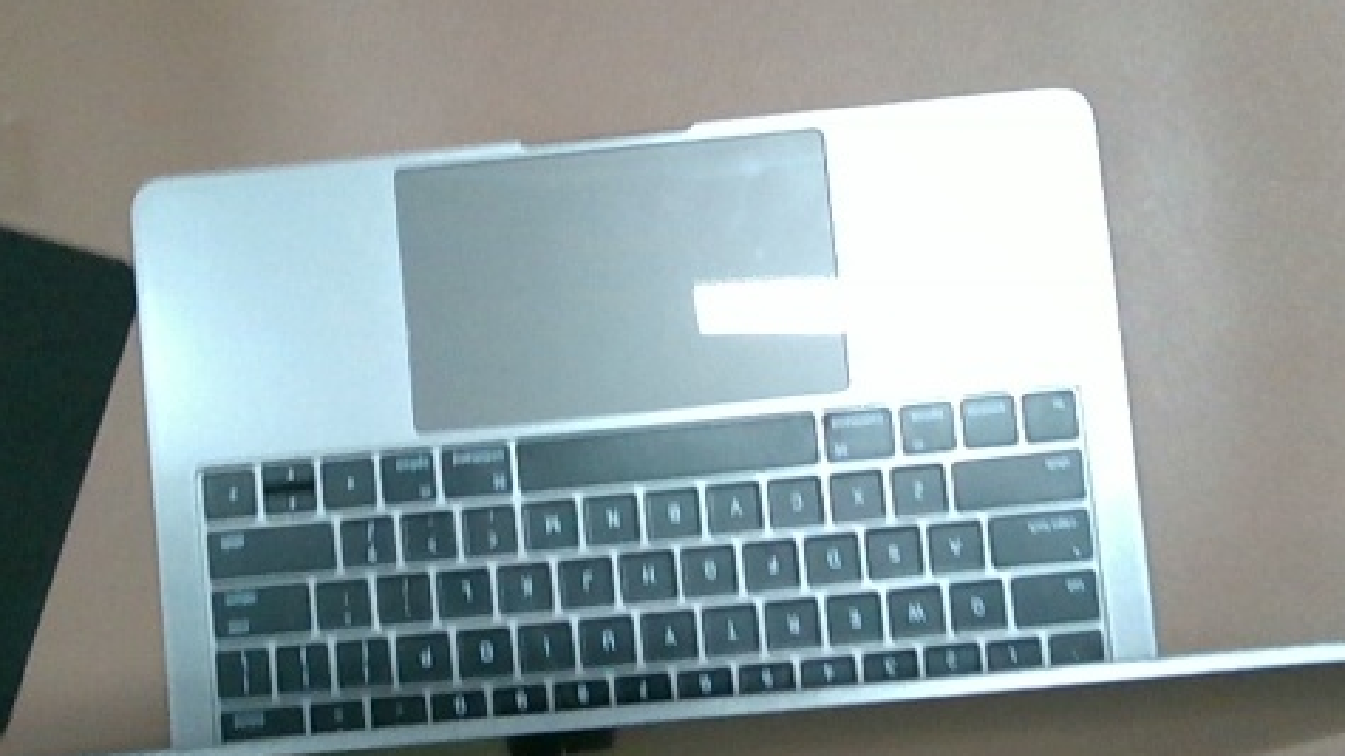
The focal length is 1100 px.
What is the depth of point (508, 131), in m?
0.352
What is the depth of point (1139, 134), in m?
0.345
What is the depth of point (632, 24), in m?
0.352
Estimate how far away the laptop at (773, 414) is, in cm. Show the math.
True size ≈ 30.2 cm
Edge pixels: (153, 475), (1122, 380)
Apparent size = √((1122 - 153)² + (475 - 380)²) = 974 px
Distance from the camera = focal length · true size / apparent size = 1100 · 30.2 / 974 = 34.1 cm
